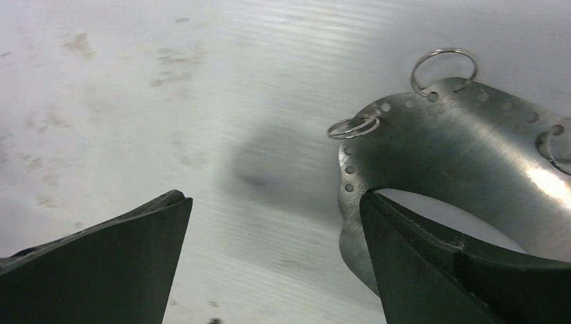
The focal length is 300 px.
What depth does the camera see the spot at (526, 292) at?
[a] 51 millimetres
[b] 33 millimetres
a
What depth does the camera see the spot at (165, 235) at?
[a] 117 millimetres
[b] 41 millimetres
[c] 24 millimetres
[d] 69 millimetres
a
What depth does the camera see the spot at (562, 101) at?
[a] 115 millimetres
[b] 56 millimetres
a
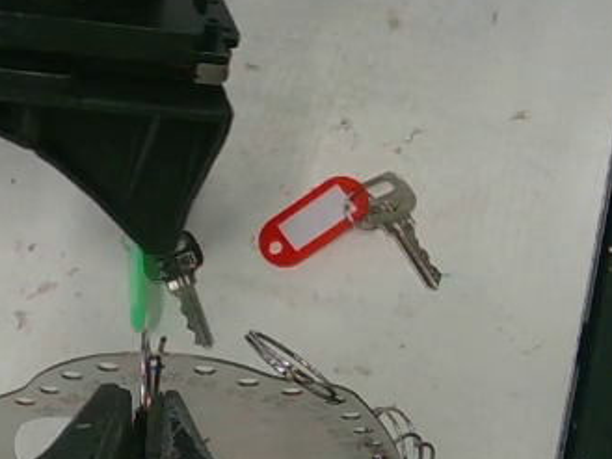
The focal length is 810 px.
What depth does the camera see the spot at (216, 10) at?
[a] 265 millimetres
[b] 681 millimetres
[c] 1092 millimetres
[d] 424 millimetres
a
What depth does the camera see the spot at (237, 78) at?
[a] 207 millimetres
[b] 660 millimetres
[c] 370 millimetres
c
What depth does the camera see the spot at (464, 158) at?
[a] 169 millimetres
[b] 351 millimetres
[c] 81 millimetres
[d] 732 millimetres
b
